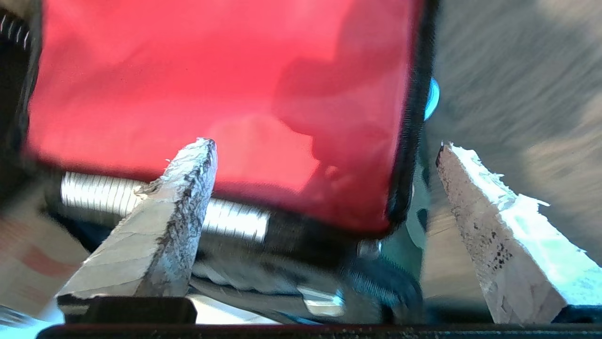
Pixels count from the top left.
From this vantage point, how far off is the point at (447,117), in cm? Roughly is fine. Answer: 25 cm from the camera.
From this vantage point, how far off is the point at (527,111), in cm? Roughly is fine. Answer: 22 cm from the camera.
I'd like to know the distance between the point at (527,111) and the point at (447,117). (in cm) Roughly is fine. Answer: Estimated: 5 cm.
